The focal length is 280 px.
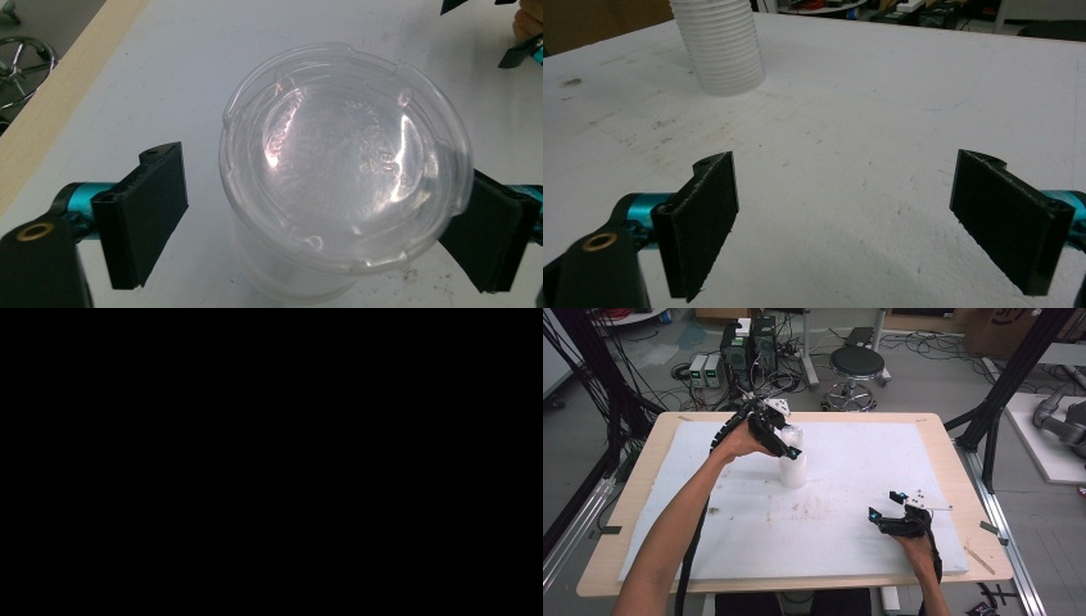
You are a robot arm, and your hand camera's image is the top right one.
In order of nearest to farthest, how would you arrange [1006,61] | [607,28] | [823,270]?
[823,270] → [1006,61] → [607,28]

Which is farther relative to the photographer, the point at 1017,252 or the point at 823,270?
the point at 823,270

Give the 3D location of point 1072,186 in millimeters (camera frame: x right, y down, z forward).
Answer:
(140, 18, 150)

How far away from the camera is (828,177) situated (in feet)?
0.578

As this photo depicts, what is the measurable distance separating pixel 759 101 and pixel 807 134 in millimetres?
77

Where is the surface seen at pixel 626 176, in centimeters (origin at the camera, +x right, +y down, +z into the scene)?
(-13.3, 1.6, 19.6)

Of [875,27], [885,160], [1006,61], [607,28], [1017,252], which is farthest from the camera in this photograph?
[607,28]

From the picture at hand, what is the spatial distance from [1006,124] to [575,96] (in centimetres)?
42.8

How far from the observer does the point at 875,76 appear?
28.0cm

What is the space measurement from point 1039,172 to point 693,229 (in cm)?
18.6

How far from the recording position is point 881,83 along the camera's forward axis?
268 millimetres

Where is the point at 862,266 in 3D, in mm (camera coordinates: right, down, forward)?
(23, 52, 129)

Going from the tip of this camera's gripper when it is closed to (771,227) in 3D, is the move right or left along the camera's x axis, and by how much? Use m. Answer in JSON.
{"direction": "left", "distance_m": 0.032}

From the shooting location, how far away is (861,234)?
14.3cm

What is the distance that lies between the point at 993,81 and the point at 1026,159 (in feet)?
0.356

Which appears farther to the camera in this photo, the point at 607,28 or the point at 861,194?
the point at 607,28

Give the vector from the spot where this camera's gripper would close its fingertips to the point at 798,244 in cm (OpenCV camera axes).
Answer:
(-1.7, 4.0, 2.9)

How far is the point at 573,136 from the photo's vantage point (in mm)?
247

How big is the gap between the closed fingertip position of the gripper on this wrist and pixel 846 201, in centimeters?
5.3

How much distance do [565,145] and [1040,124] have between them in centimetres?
37.5

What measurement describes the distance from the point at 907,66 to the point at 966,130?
116 millimetres

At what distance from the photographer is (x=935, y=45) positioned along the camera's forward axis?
328 millimetres

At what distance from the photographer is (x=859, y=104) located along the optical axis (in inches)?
9.49

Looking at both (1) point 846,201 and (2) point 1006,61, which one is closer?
(1) point 846,201

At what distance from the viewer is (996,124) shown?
200 millimetres

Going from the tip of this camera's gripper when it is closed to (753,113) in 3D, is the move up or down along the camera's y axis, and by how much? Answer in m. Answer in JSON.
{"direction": "up", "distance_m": 0.042}

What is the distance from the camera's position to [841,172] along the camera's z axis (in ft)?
0.585
